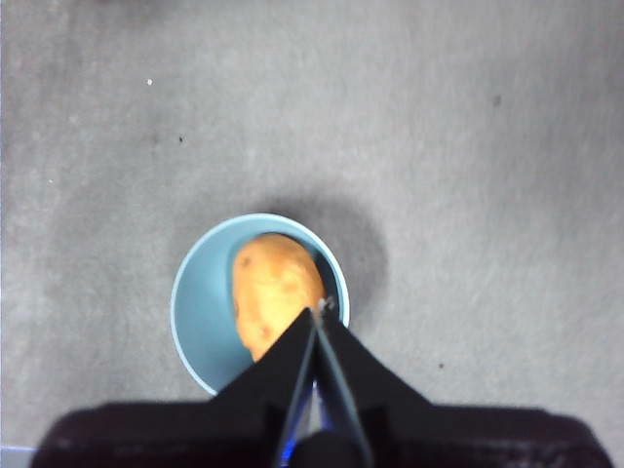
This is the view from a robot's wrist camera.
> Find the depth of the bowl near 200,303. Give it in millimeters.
That's 307mm.
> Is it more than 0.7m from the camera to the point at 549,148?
No
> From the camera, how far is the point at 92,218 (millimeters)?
I'd say 379mm.
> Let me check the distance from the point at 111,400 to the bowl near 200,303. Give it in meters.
0.129m
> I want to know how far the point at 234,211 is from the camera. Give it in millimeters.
Depth: 347mm.
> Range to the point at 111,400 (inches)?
14.0in.
